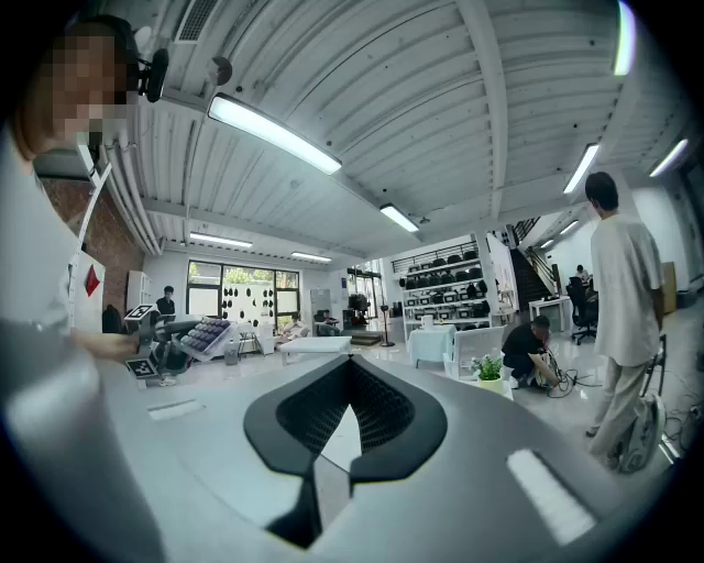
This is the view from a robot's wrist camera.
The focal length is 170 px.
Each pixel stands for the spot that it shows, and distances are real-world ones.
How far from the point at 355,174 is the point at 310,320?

180.6 in

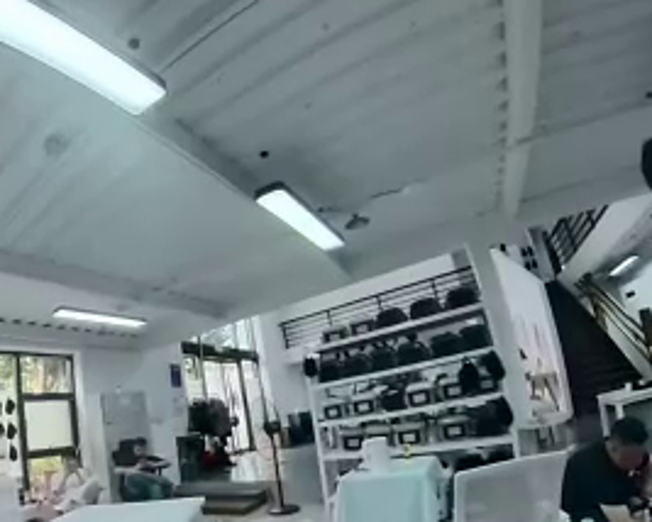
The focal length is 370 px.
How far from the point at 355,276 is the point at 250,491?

121.2 in

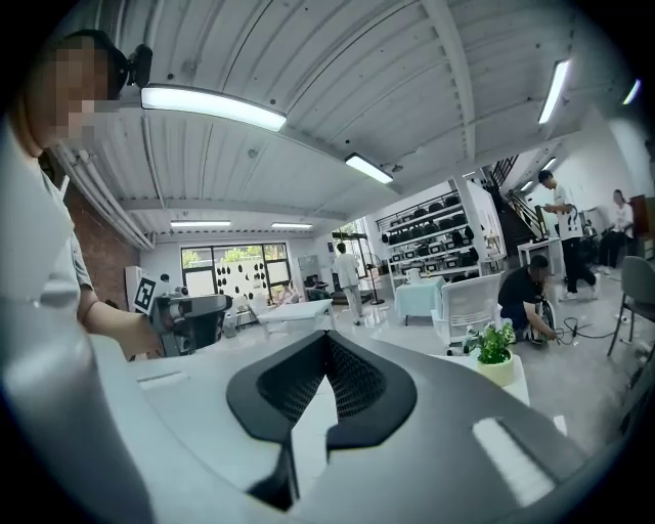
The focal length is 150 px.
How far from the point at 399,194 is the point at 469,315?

145.2 in

